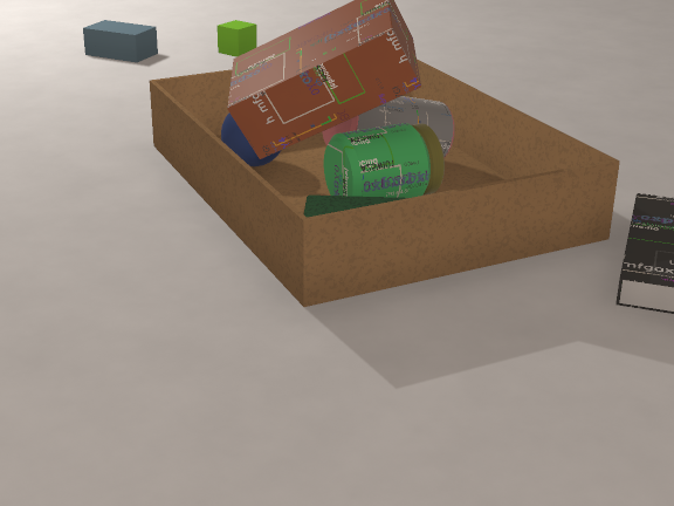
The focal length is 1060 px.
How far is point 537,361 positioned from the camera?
770 mm

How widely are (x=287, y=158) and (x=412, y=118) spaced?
15.0 centimetres

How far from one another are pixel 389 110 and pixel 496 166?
135mm

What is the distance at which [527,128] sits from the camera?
102.8cm

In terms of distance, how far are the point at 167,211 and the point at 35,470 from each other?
39.5cm

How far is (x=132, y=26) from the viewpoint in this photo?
147.5cm

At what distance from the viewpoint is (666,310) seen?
837mm

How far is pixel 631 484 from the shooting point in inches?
25.45

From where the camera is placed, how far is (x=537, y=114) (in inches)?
49.81

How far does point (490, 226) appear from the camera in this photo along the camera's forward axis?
0.89 m

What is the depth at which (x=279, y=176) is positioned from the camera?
1074 mm

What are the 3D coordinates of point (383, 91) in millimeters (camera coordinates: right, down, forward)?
(42, -145, 952)

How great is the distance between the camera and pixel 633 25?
1.65 meters

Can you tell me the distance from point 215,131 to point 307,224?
406 millimetres

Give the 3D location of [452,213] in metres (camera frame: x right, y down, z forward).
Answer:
(0.094, -0.032, 0.864)

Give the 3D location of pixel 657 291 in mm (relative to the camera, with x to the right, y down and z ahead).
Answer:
(249, 30, 834)

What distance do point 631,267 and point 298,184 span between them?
34.9 centimetres

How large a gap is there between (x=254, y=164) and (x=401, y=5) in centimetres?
78.0
